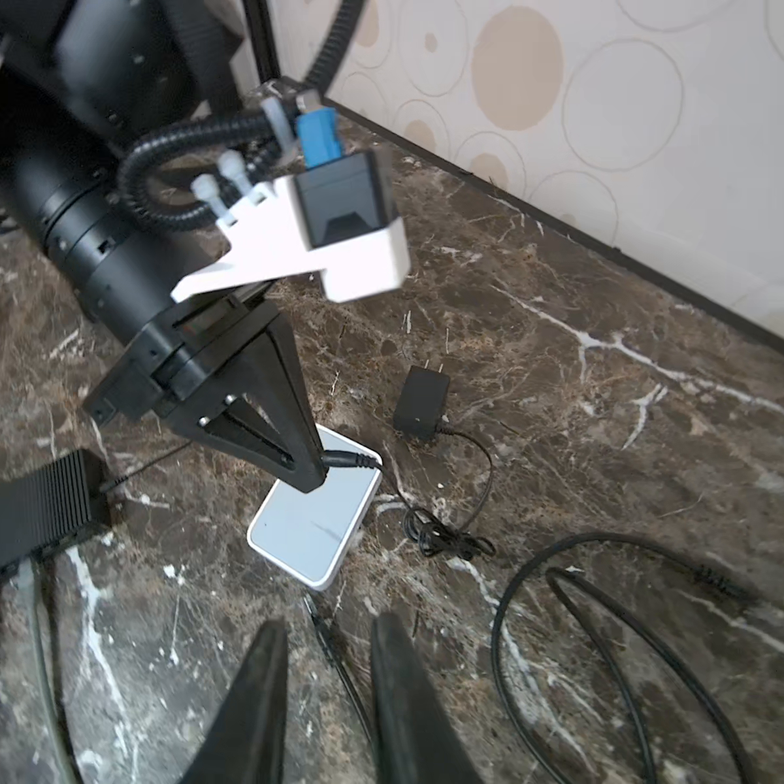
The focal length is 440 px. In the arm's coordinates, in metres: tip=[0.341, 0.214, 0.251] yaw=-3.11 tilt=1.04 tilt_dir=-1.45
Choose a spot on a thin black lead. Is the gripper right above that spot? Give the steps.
Thin black lead: pixel (340, 671)
Where the gripper would land: (375, 673)
Error right in the image ≈ -0.023 m
Error up in the image ≈ 0.001 m
Image right, in the arm's axes = (cos(yaw), sin(yaw)) = (cos(-3.11), sin(-3.11)) = (-1.000, -0.032)
Image up, in the arm's axes = (-sin(yaw), cos(yaw)) = (0.032, -1.000)
Move = error right * image right + error up * image up = -0.023 * (-1.000, -0.032) + 0.001 * (0.032, -1.000) = (0.023, 0.000) m
New position = tip + move = (0.341, 0.214) + (0.023, 0.000) = (0.364, 0.214) m
Distance to move = sqrt(0.023^2 + 0.000^2) = 0.023 m
Lined up (within 0.02 m)? 0.023 >= 0.02, so no
